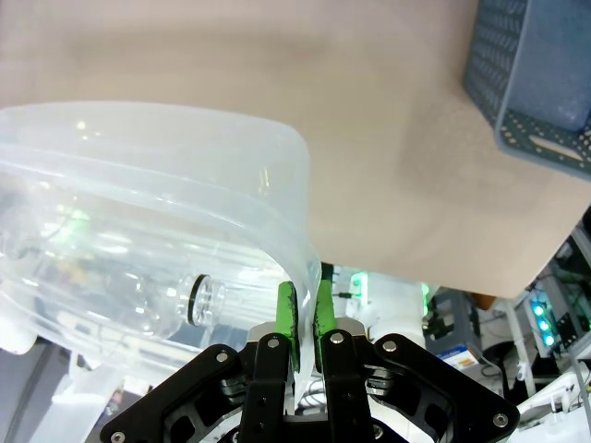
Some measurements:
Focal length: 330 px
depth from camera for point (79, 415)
Roughly 76.6 cm.

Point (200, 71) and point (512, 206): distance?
Roughly 44.8 cm.

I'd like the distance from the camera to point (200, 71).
Roughly 34.4 cm.

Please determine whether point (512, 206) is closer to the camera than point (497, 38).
Nope.

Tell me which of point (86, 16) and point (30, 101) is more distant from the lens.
Point (30, 101).

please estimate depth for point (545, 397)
Roughly 105.2 cm.

